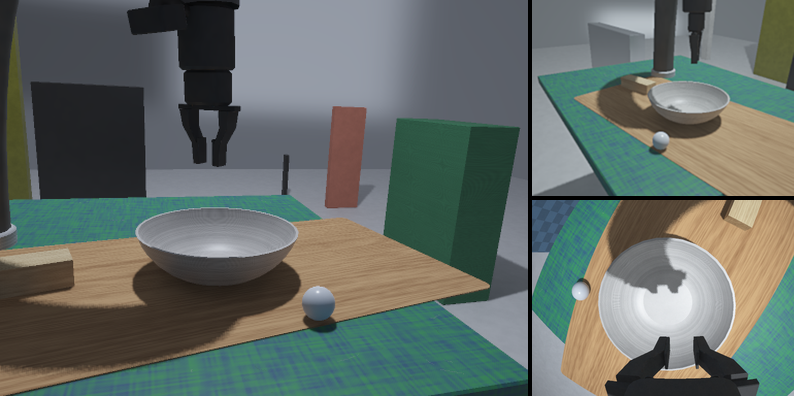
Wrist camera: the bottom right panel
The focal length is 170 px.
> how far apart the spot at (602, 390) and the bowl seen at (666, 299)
approx 27.3 centimetres
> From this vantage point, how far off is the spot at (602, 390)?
Roughly 34.2 centimetres.
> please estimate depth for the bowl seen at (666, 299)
Its depth is about 27.1 centimetres.
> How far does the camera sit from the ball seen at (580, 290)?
The depth is 25.9 centimetres.
